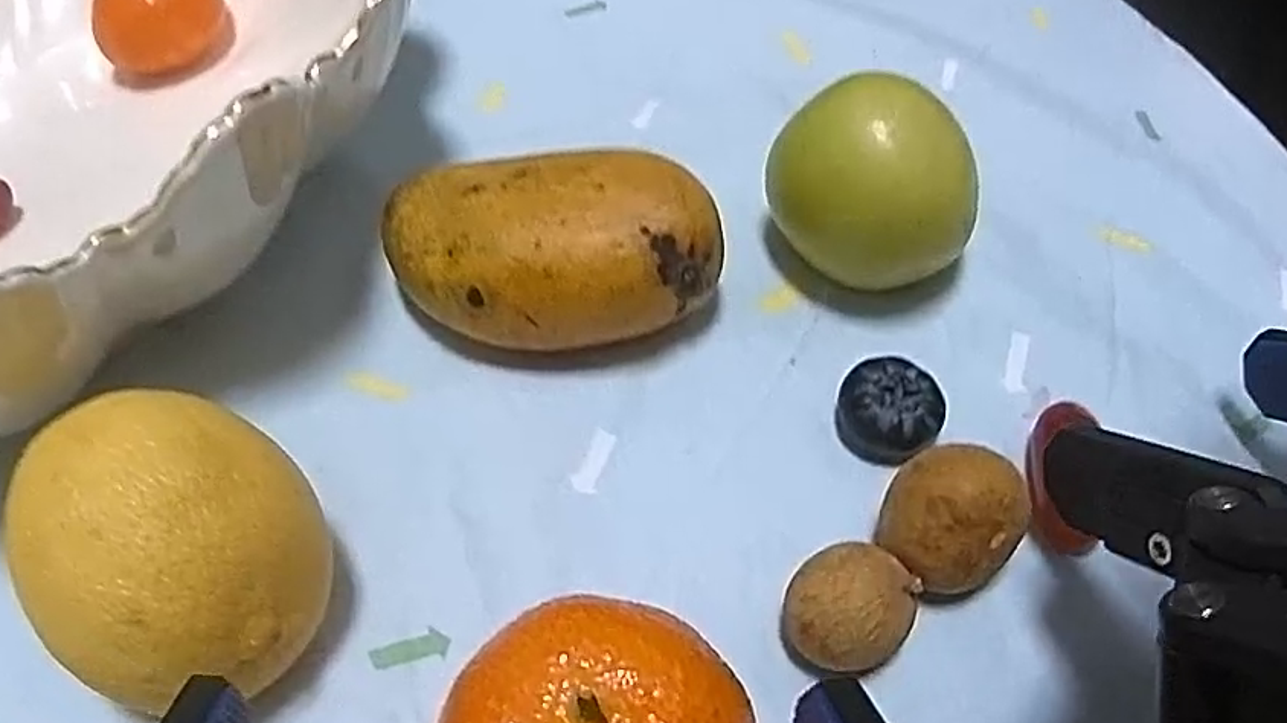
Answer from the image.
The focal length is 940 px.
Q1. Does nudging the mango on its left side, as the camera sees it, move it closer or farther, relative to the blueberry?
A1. Closer

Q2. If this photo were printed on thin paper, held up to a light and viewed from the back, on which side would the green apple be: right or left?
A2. Left

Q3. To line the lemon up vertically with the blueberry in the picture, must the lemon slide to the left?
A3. No

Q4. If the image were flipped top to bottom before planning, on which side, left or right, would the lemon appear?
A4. Left

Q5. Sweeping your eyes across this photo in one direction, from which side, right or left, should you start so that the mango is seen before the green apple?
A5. Left

